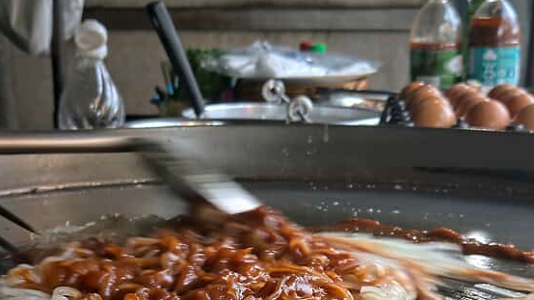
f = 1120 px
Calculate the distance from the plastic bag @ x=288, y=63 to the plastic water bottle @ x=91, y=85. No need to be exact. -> 42 centimeters.
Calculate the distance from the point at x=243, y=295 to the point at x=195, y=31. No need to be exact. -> 167 centimeters.
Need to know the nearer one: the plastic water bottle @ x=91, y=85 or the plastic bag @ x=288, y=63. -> The plastic water bottle.
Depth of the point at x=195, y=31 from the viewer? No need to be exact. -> 228 centimeters.
